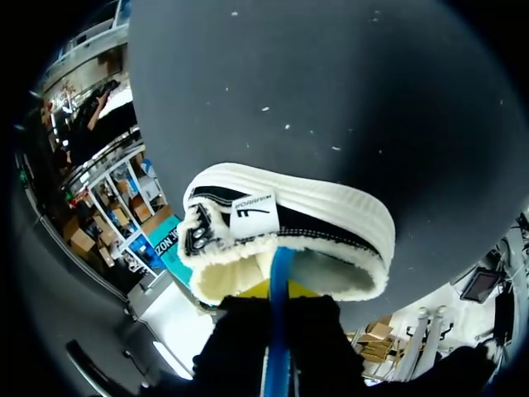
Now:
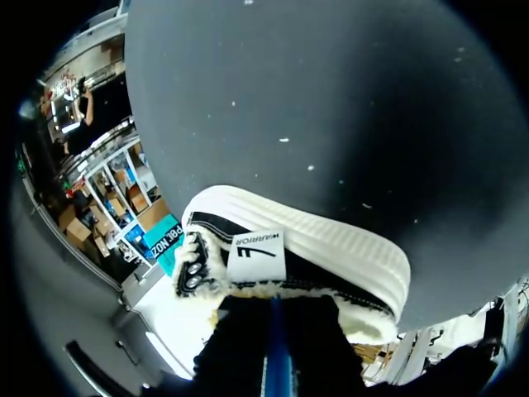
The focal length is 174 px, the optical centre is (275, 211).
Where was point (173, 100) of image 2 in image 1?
[177, 96]
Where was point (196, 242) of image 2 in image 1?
[198, 212]
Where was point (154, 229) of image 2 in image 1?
[158, 228]
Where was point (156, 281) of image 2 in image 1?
[162, 291]
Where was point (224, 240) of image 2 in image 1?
[224, 205]
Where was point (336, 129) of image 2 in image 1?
[303, 93]
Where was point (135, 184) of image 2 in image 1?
[137, 194]
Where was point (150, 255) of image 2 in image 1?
[156, 264]
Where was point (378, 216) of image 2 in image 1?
[350, 159]
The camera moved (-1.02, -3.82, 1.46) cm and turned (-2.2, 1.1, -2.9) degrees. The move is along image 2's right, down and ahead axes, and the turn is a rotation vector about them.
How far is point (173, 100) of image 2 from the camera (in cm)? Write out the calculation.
In image 1: (177, 96)
Lens distortion: too large to triangulate
Depth ≈ 14.0 cm
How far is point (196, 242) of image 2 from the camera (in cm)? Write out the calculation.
In image 1: (198, 212)
Lens distortion: too large to triangulate
Depth ≈ 14.9 cm
